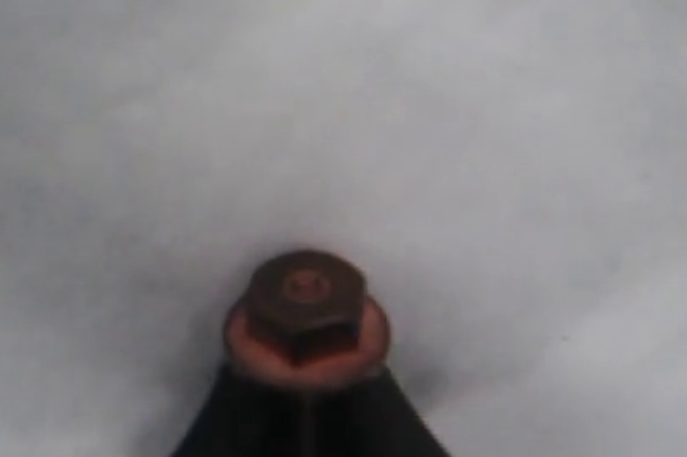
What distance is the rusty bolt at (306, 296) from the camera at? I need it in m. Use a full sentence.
In this image, the depth of the rusty bolt at (306, 296) is roughly 0.103 m.
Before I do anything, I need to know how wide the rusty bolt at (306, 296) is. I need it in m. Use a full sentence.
The real width of the rusty bolt at (306, 296) is roughly 0.014 m.
